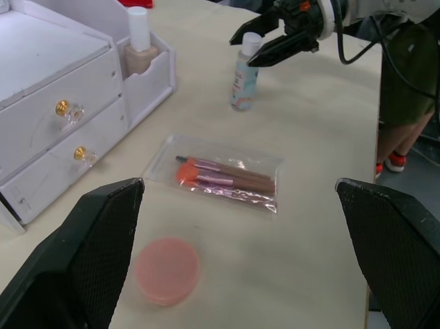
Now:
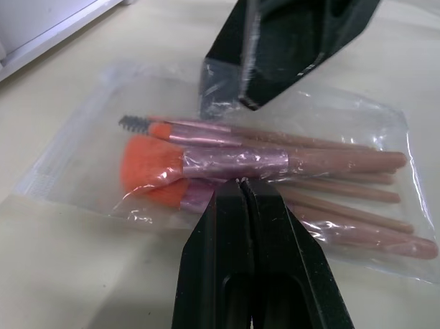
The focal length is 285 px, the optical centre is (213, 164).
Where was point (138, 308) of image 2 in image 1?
[181, 222]
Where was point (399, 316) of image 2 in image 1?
[264, 229]
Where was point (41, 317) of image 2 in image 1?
[150, 222]
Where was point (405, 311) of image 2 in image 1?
[267, 228]
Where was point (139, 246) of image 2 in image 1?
[181, 203]
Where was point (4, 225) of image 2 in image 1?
hidden
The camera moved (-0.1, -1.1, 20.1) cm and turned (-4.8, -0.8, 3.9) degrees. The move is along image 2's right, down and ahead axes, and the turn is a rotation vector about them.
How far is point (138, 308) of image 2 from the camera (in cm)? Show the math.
In image 1: (181, 222)
Lens distortion: small
Corrected for the turn = (181, 222) rotated by (4.8, 0.8, -3.9) degrees = (189, 199)
Disparity in y = 199 − 308 = -109 px
Pixels from centre = 199 − 164 = 35 px
Depth = (focal length × move down − pixels from centre × move ahead) / disparity = (285 × (-1.1) − 35 × 20.1) / (-109) = (-313.5 − 703.5) / (-109) = -1017 / (-109) = 9.3 cm
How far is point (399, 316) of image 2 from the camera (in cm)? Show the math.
In image 1: (264, 229)
Lens distortion: small
Corrected for the turn = (264, 229) rotated by (4.8, 0.8, -3.9) degrees = (271, 201)
Disparity in x = 271 − 399 = -128 px
Pixels from centre = 271 − 213 = 58 px
Depth = (focal length × move right − pixels from centre × move ahead) / disparity = (285 × (-0.1) − 58 × 20.1) / (-128) = (-28.5 − 1165.8) / (-128) = -1194.3 / (-128) = 9.3 cm
